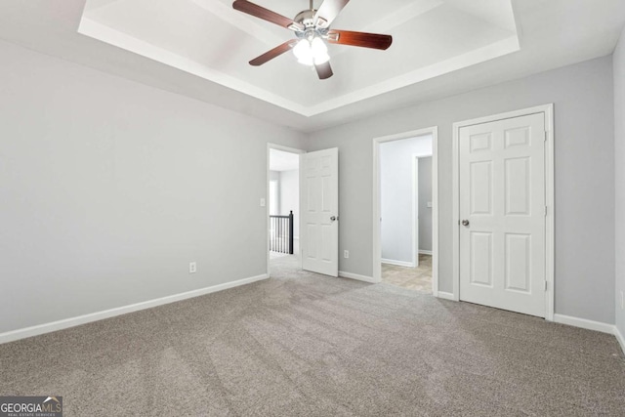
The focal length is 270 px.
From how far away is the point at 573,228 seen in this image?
2553mm

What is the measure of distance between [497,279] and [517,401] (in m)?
1.67

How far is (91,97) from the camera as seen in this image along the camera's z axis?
2.65 m

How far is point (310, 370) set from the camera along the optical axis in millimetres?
1858

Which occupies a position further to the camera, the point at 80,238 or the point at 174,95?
the point at 174,95

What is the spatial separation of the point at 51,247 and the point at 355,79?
11.6ft

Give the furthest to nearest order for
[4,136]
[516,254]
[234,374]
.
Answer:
[516,254]
[4,136]
[234,374]

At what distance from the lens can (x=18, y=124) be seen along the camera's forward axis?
2.30 meters

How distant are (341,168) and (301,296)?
6.82 feet

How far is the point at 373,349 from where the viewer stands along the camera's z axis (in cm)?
215

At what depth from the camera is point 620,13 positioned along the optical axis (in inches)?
74.9

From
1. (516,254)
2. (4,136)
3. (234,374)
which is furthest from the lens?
(516,254)

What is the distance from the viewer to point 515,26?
2.21 meters

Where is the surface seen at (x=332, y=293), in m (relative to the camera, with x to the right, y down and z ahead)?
(0.26, 1.09, 3.53)

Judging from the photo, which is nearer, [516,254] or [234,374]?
[234,374]

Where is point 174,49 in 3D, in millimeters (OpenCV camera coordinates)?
(-1310, -1509, 2602)

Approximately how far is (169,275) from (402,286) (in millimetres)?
3043

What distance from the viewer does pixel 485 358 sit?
200cm

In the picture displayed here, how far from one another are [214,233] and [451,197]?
3.02 metres

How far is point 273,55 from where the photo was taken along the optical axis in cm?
221

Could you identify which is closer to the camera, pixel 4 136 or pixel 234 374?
pixel 234 374

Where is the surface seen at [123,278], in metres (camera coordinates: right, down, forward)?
(-1.96, 0.73, 2.85)

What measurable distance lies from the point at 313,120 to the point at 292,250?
11.1 feet
